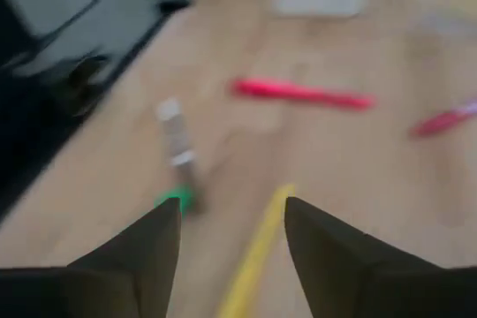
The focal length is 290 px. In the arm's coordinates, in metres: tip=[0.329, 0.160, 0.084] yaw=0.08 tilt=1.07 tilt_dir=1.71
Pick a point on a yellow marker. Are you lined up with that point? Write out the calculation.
Yellow marker: at (240, 296)
Spot straight below the gripper: (240, 284)
Offset right in the image ≈ 0.000 m
Offset up in the image ≈ -0.006 m
Image right, in the arm's axes = (cos(yaw), sin(yaw)) = (cos(0.08), sin(0.08)) = (0.997, 0.080)
Image up, in the arm's axes = (-sin(yaw), cos(yaw)) = (-0.080, 0.997)
Move = offset right × image right + offset up × image up = 0.000 × (0.997, 0.080) + (-0.006) × (-0.080, 0.997) = (0.000, -0.006) m
New position = tip + move = (0.329, 0.160) + (0.000, -0.006) = (0.329, 0.154) m
Length of the move = √(0.000² + (-0.006)²) = 0.006 m
Lined up (within 0.02 m)? 0.006 < 0.02, so yes
